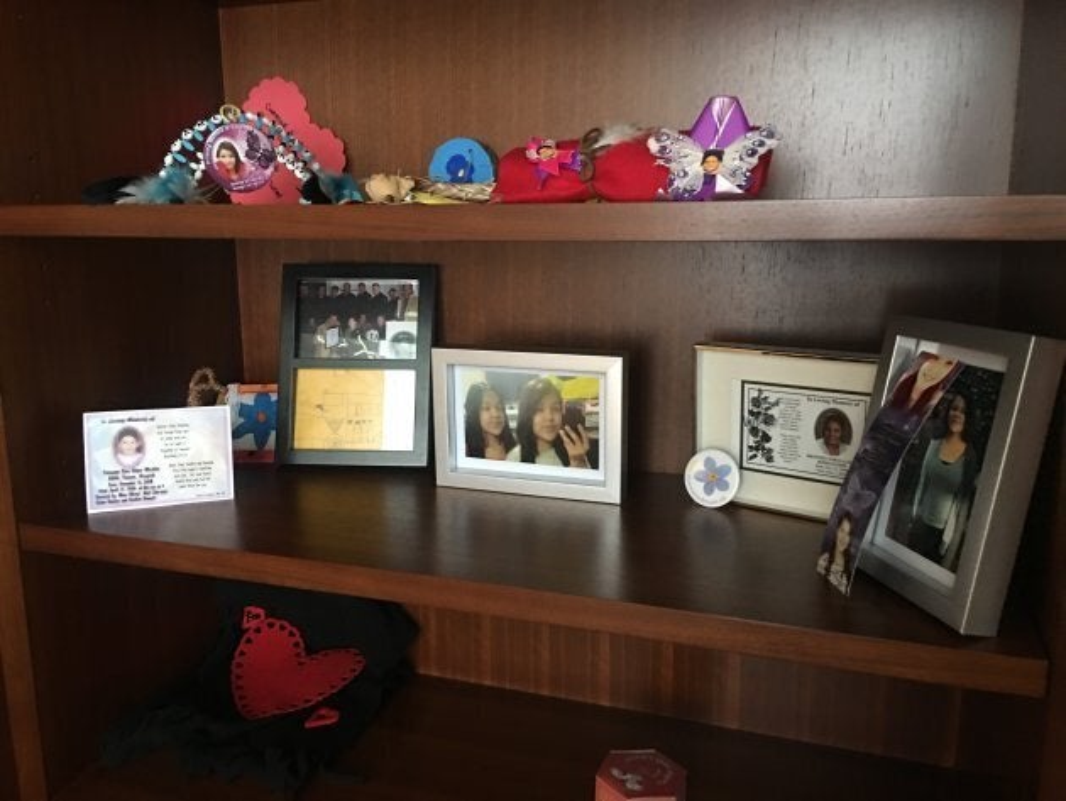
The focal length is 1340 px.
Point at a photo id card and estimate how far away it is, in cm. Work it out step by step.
Position in the image: (156, 458)
Edge pixels: (85, 464), (232, 451)
Size in the image = √((232 − 85)² + (464 − 451)²) = 148 px
Physical size ≈ 14.1 cm
Depth = focal length × physical size / size in the image = 1340 × 14.1 / 148 = 127.7 cm
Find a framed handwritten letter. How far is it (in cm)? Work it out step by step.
Position in the image: (356, 364)
Edge pixels: (349, 463), (362, 265)
Size in the image = √((362 − 349)² + (463 − 265)²) = 198 px
Physical size ≈ 20.6 cm
Depth = focal length × physical size / size in the image = 1340 × 20.6 / 198 = 139.4 cm
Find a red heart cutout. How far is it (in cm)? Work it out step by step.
Position in the image: (285, 669)
Edge pixels: (230, 668), (359, 671)
Size in the image = √((359 − 230)² + (671 − 668)²) = 129 px
Physical size ≈ 13.7 cm
Depth = focal length × physical size / size in the image = 1340 × 13.7 / 129 = 142.3 cm
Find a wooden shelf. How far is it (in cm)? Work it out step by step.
Position in the image: (554, 569)
Edge pixels: (21, 527), (1036, 637)
Size in the image = √((1036 − 21)² + (637 − 527)²) = 1021 px
Physical size ≈ 87.7 cm
Depth = focal length × physical size / size in the image = 1340 × 87.7 / 1021 = 115.1 cm
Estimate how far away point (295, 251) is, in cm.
144.6
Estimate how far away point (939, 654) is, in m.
0.995
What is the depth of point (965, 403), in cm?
102.8
